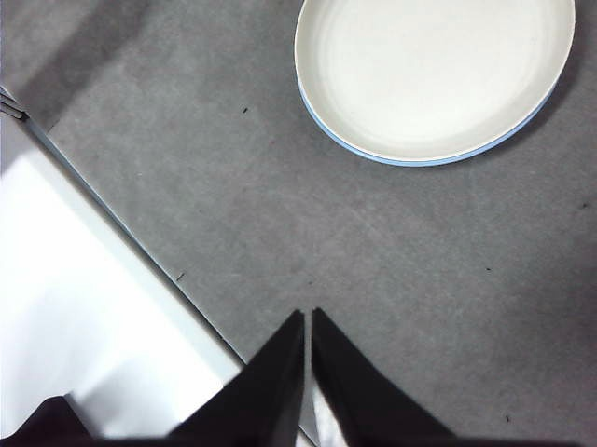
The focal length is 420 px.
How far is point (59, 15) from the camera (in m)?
0.462
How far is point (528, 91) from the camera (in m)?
0.300
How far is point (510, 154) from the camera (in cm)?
31.2
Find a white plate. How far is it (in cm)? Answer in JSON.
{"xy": [413, 83], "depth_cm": 33.7}
